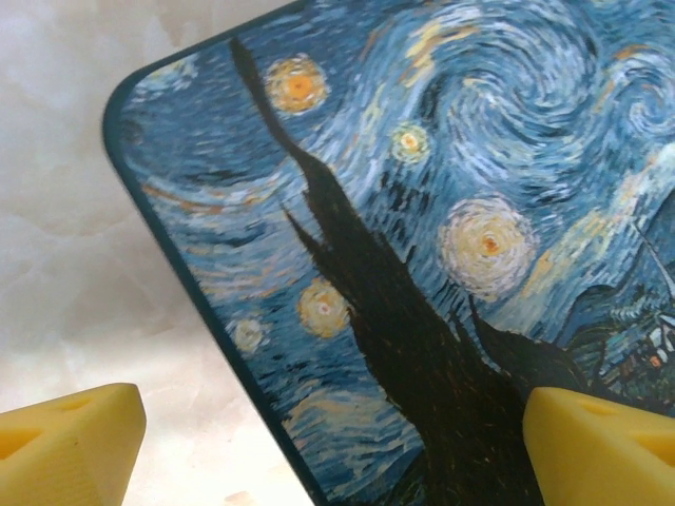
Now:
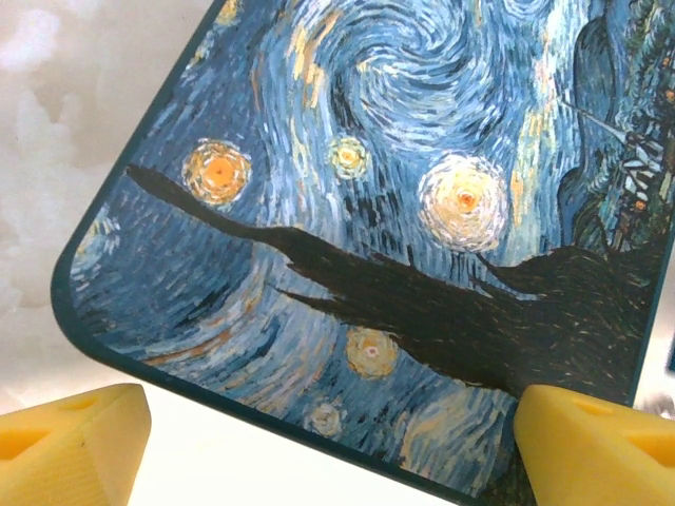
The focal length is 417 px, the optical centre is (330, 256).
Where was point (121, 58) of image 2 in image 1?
out of view
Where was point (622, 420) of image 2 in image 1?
on the gripper
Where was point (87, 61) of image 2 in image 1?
out of view
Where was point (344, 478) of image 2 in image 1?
hidden
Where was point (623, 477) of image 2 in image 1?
on the gripper
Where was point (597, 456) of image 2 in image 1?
on the gripper
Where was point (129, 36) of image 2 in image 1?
out of view
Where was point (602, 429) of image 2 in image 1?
on the gripper
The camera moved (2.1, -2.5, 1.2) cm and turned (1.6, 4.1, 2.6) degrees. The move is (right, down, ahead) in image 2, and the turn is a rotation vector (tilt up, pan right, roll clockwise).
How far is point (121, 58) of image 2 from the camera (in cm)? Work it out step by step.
In image 1: out of view, so can't triangulate
Depth ≈ 14.8 cm
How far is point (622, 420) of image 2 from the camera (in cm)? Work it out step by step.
In image 1: it moves with the camera, so can't triangulate
Depth ≈ 7.5 cm
